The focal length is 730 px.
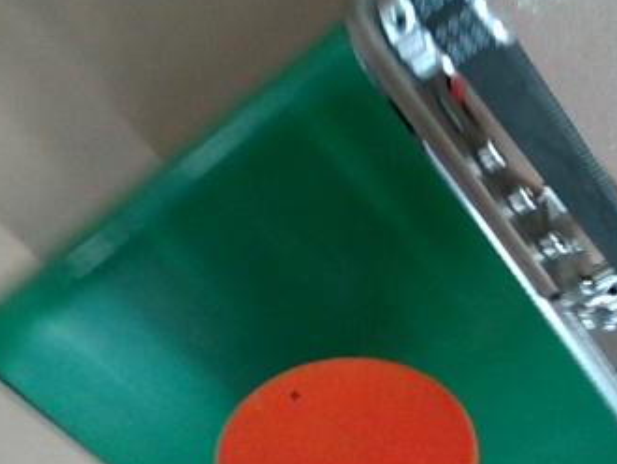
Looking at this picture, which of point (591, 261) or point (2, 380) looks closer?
point (591, 261)

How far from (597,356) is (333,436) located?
3.83 inches

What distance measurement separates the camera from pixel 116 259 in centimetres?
20.0

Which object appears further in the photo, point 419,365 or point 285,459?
point 419,365

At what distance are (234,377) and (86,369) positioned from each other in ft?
0.145

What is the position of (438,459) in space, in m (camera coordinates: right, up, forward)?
(0.021, -0.037, 0.114)

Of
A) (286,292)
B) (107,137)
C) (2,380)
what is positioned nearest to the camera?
(286,292)

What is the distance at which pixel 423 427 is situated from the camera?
0.121 metres

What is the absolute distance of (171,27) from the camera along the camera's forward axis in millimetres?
236

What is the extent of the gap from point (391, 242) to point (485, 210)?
2.4 centimetres

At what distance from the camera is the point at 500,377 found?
19.1cm

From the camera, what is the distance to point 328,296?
191mm

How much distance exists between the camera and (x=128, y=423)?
0.742ft

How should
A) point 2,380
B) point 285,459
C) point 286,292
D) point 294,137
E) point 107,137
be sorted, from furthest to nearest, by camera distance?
1. point 107,137
2. point 2,380
3. point 286,292
4. point 294,137
5. point 285,459

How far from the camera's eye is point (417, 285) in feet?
0.601

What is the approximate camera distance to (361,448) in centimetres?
11.8

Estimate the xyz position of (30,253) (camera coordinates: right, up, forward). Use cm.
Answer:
(-10.5, -0.9, 29.3)

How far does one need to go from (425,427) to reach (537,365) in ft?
0.255

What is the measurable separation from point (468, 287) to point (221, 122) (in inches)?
2.84

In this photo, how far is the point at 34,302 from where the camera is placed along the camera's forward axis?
0.212m

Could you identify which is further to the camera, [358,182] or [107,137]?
[107,137]

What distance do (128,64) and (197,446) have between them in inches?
4.82

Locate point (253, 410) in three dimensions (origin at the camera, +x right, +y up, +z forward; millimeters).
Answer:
(-10, -32, 131)
